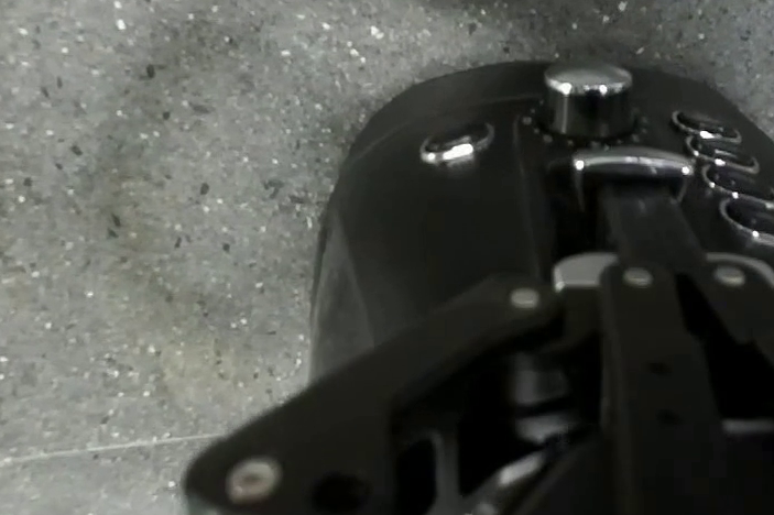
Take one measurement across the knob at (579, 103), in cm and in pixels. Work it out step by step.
Physical size ≈ 2.1 cm
Edge pixels: (545, 104), (629, 102)
Size in pixels = sqrt((629 - 545)^2 + (104 - 102)^2) = 84 px
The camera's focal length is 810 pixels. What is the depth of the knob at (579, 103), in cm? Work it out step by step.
Depth = focal length * physical size / size in pixels = 810 * 2.1 / 84 = 20.2 cm
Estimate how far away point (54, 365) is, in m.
0.314
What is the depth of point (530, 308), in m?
0.118
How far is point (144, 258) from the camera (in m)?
0.295
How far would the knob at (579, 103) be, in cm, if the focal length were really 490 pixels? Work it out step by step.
Depth = focal length * physical size / size in pixels = 490 * 2.1 / 84 = 12.2 cm
